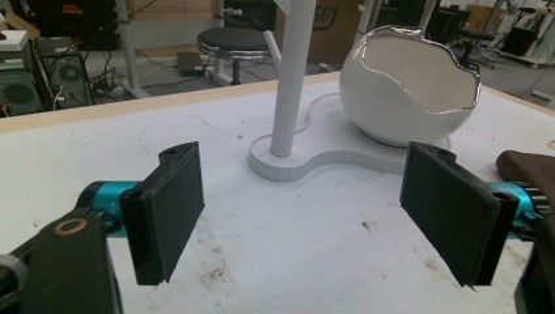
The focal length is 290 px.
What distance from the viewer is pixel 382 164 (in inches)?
11.08

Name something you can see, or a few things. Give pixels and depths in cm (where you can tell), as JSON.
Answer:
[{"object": "white eggshell-shaped bowl", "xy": [412, 92]}, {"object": "brown pouch", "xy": [530, 166], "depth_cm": 28.2}, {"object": "upright white post", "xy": [291, 72], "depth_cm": 22.1}]

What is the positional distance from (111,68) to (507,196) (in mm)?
2207

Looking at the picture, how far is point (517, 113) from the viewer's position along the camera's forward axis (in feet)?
1.547

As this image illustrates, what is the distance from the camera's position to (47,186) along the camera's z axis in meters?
0.217

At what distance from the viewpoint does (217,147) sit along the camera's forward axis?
0.285 meters

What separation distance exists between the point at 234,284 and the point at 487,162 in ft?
1.044

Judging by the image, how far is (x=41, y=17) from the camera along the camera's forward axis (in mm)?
2005

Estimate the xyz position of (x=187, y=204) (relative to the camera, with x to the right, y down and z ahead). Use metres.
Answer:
(-0.028, 0.015, 0.089)

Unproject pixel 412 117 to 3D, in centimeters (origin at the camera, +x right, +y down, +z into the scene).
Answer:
(12.0, -3.6, 25.1)

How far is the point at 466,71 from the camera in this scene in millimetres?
292

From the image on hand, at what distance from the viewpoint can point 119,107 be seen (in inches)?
13.01

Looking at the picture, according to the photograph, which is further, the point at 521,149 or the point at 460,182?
the point at 521,149

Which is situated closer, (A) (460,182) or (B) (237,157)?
(A) (460,182)

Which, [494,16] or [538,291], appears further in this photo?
[494,16]

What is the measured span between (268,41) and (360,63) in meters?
0.088

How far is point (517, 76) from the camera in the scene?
9.243 feet

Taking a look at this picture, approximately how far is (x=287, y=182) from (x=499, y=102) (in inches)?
18.84
